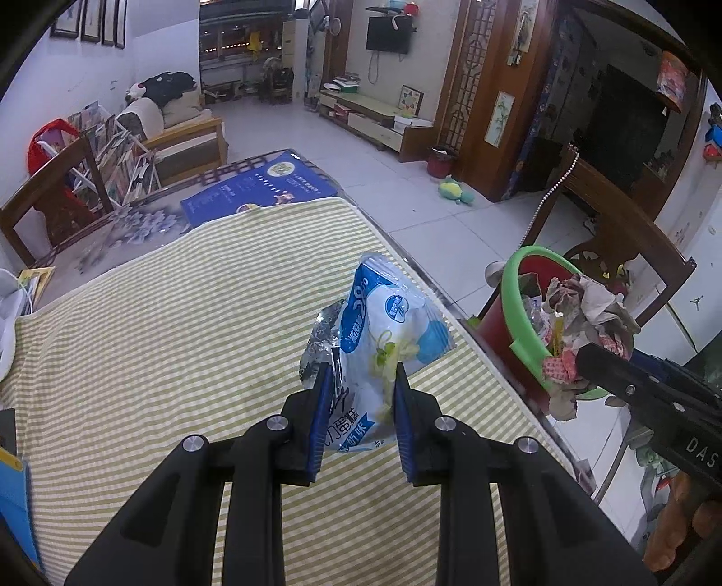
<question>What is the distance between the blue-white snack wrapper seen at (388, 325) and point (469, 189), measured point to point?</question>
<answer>About 2.44 m.</answer>
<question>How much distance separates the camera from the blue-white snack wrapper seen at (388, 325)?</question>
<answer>Roughly 0.11 m from the viewpoint.</answer>
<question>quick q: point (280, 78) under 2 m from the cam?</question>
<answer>nope</answer>
